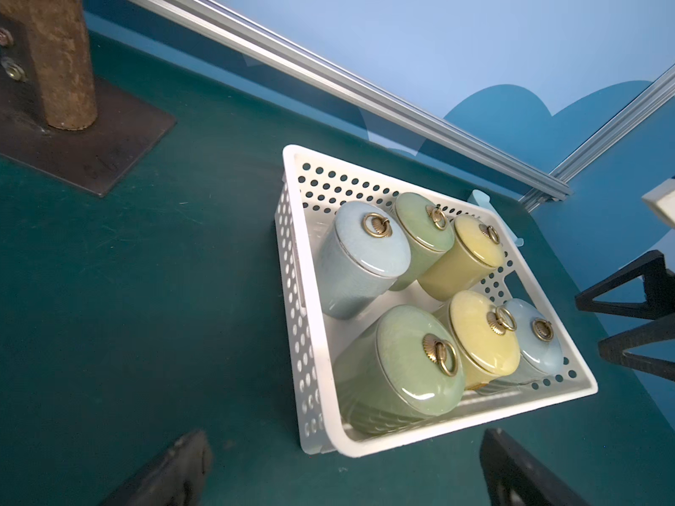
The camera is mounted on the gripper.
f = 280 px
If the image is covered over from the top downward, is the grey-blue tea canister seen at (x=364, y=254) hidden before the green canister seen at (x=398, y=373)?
Yes.

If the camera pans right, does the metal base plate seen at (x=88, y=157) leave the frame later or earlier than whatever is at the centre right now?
Earlier.

